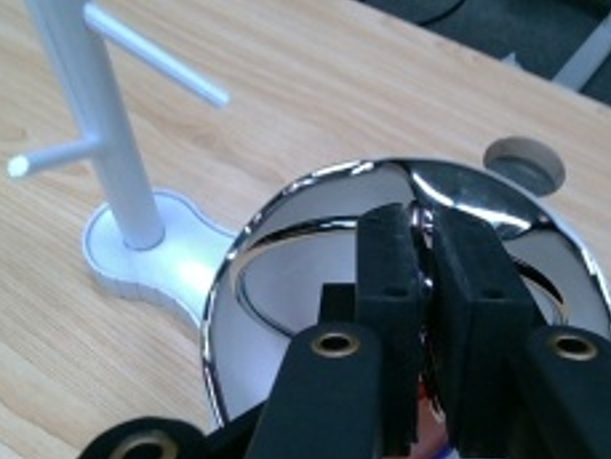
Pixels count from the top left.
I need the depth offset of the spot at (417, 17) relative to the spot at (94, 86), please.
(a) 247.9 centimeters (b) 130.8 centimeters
b
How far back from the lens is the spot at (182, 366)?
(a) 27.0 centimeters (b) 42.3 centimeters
a
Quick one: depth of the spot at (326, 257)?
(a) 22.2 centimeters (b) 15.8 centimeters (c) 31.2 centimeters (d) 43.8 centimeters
a
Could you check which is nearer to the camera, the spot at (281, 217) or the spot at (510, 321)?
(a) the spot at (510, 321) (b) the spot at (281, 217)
a
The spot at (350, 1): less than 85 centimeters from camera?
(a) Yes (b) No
a
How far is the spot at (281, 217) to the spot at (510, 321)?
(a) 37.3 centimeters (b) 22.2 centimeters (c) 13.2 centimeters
c
